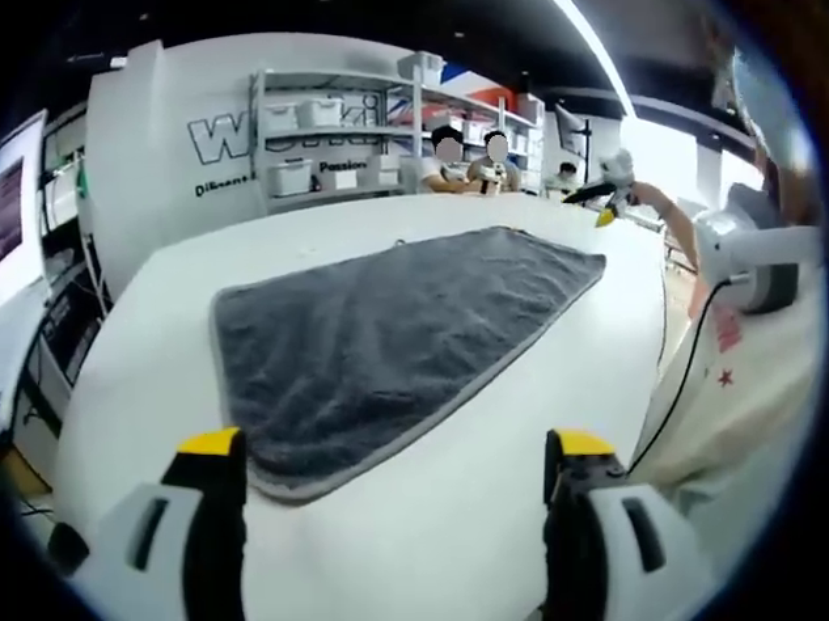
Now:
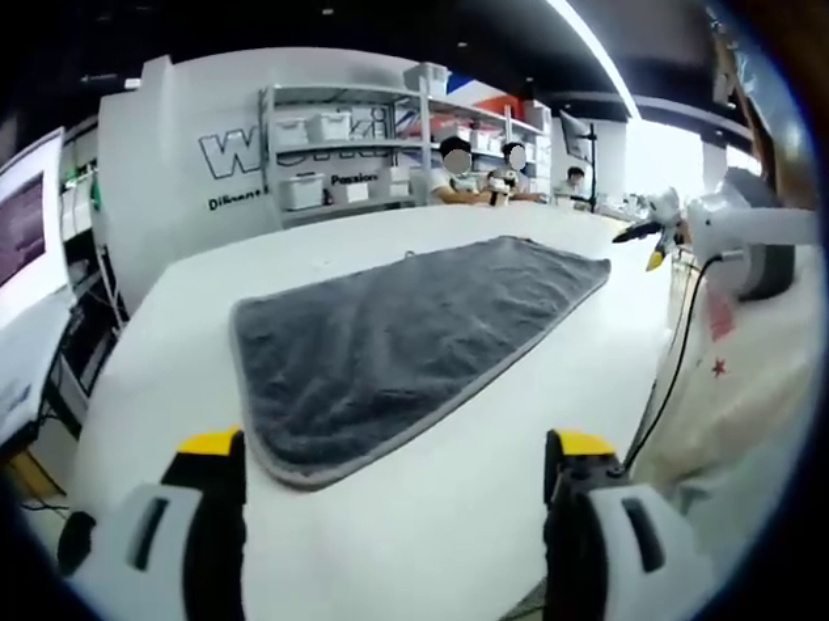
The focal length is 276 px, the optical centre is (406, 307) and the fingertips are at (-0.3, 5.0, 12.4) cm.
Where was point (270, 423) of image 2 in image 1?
[249, 429]
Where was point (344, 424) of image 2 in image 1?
[333, 430]
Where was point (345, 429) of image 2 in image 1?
[334, 436]
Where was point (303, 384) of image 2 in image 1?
[287, 383]
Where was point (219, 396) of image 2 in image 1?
[198, 395]
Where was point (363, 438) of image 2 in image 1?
[353, 446]
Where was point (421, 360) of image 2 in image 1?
[414, 357]
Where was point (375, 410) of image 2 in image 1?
[365, 414]
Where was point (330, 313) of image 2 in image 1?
[316, 304]
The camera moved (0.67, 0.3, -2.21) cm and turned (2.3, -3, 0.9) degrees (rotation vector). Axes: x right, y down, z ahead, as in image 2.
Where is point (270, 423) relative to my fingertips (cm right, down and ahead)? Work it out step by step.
Same point in image 1: (249, 429)
Lens distortion: too large to triangulate
Estimated depth ≈ 19.1 cm
Right of the camera ≈ -11.1 cm
Down from the camera ≈ 9.5 cm
From the fingertips = (right, down, depth) − fingertips = (-11.1, 9.5, 19.1) − (-0.3, 5.0, 12.4) = (-10.8, 4.5, 6.7) cm
Between the fingers? no
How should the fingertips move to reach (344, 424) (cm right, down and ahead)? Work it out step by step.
Same point in image 1: (333, 430)
Lens distortion: too large to triangulate
Estimated depth ≈ 19.6 cm
Right of the camera ≈ -4.8 cm
Down from the camera ≈ 9.0 cm
From the fingertips = (right, down, depth) − fingertips = (-4.8, 9.0, 19.6) − (-0.3, 5.0, 12.4) = (-4.5, 4.0, 7.2) cm
Between the fingers? no
